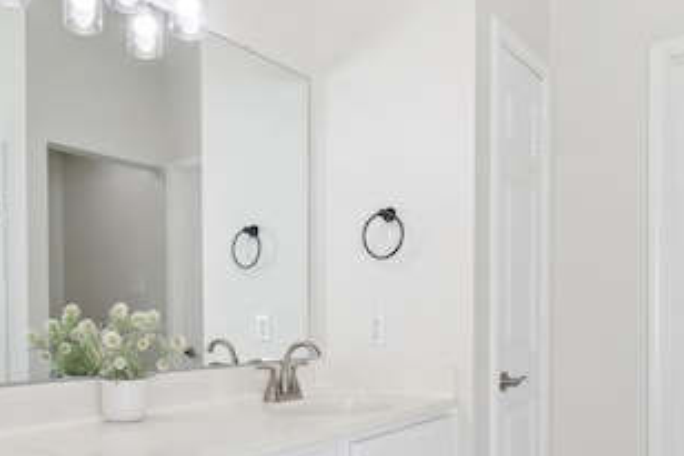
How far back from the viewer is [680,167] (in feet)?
8.00

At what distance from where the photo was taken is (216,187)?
2035 millimetres

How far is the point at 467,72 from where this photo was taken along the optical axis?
2.08m

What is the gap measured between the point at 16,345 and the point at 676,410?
2.17m

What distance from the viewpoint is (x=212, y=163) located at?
2.03 meters

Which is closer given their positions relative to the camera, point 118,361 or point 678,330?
point 118,361

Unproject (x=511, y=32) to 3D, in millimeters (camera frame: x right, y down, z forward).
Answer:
(541, -627, 2319)

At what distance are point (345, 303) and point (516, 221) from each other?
2.09 feet

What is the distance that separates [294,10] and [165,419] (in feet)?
4.91

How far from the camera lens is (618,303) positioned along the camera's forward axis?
2429 mm

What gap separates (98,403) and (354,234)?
1.07m

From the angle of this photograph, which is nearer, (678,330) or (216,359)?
(216,359)

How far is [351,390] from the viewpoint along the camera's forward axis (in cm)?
216

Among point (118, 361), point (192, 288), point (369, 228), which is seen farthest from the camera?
point (369, 228)

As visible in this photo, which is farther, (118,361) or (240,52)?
(240,52)

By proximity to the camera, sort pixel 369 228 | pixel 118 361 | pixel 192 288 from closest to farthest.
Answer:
pixel 118 361, pixel 192 288, pixel 369 228

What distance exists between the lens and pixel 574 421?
2451 mm

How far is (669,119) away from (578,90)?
1.05 feet

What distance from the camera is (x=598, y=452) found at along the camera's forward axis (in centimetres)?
240

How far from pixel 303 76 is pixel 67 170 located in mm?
1041

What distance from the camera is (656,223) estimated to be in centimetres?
239

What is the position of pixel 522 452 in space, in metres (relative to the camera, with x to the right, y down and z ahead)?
(0.62, 0.79, 2.26)

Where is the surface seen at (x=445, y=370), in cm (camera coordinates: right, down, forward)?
(31, 45, 202)
